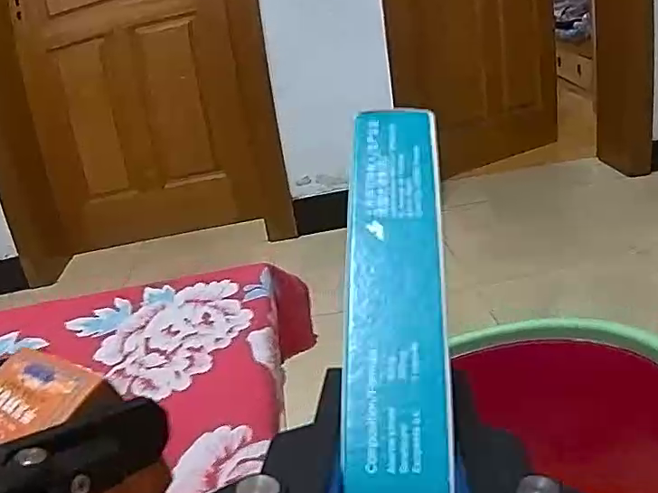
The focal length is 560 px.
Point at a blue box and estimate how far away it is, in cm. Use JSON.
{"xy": [398, 451], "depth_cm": 8.6}
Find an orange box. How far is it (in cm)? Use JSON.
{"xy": [36, 390], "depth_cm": 11.7}
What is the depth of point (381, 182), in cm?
11.5
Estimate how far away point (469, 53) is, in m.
1.957
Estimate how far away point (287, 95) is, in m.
1.573
